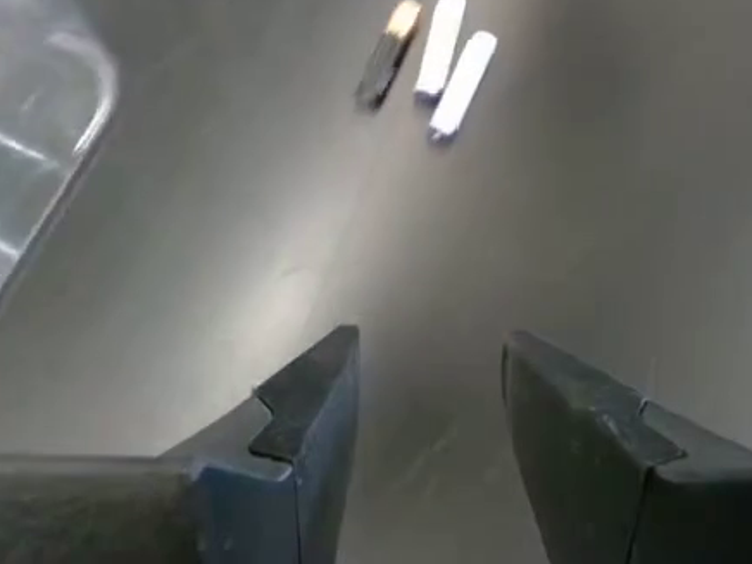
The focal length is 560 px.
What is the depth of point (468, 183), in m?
0.218
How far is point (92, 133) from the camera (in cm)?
22.2
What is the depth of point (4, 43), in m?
0.231
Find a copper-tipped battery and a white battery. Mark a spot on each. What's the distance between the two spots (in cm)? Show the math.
Copper-tipped battery: pixel (383, 64), depth: about 22.2 cm
White battery: pixel (480, 47), depth: about 22.1 cm
Gap across the image: about 3.9 cm
Depth gap = 22.2 - 22.1 = 0.1 cm
Distance = sqrt(gap across the image^2 + depth gap^2) = sqrt(3.9^2 + 0.1^2) = 3.9 cm
